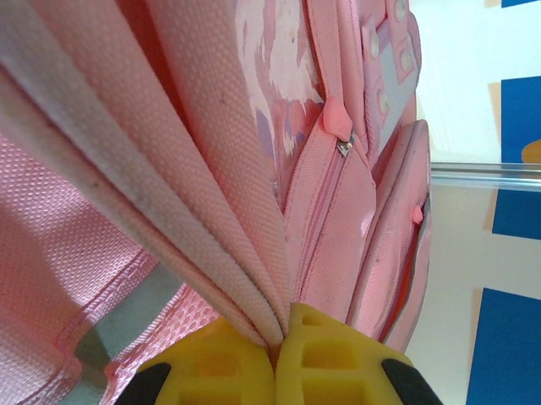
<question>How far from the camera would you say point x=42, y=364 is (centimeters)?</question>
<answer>The camera is 7.8 cm from point x=42, y=364.</answer>
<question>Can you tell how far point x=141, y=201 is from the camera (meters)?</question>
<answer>Somewhere near 0.060 m.</answer>
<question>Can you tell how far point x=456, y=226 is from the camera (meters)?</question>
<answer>It's 0.702 m away.</answer>
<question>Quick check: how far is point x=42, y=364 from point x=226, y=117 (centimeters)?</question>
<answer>It's about 7.3 cm.</answer>
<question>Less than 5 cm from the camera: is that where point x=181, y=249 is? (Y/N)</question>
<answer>N</answer>
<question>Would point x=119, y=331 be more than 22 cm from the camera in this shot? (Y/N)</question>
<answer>N</answer>
